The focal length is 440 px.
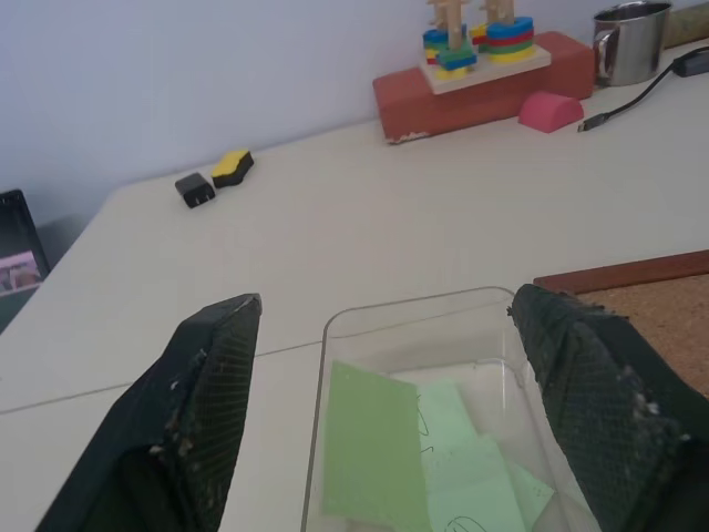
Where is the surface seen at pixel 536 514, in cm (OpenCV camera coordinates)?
(8.1, 11.0, 19.2)

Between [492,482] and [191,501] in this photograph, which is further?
[492,482]

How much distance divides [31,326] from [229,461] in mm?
484

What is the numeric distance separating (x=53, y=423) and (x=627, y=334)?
382 mm

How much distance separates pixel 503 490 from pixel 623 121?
463 millimetres

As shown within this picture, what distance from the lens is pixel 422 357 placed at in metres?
0.274

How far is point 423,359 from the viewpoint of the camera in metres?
0.273

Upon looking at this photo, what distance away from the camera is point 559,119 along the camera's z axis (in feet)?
1.676

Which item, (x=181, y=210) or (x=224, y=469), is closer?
(x=224, y=469)

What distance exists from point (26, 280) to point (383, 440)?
2.543ft

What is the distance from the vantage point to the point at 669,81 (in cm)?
54.7

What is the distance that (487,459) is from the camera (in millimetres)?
218

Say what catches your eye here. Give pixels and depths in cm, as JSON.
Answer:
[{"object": "note", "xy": [370, 443], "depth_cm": 21.8}]

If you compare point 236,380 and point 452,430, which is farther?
point 452,430

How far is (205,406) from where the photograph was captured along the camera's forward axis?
6.7cm

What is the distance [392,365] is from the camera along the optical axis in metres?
0.274

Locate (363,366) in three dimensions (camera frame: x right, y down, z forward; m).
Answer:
(0.006, 0.062, 0.276)

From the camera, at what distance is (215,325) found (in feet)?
0.252
